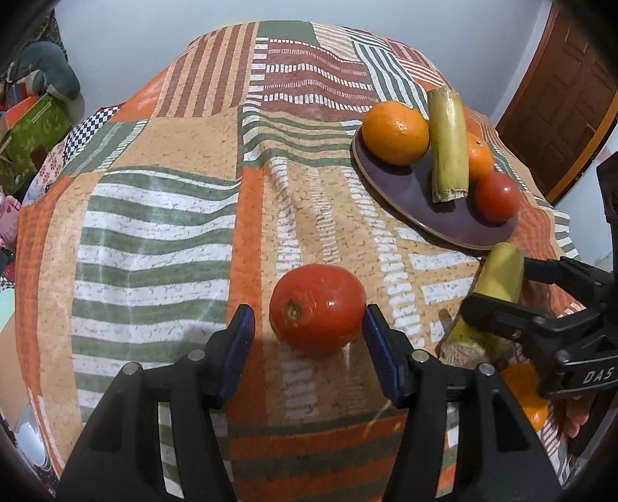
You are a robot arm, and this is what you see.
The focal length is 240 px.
* **the red tomato at (316,309) width across:** 4.3 centimetres
* **distance from camera to the patchwork cloth at (222,180):** 18.0 centimetres
* **closest to lens, the red tomato at (316,309) or the dark purple plate:** The red tomato
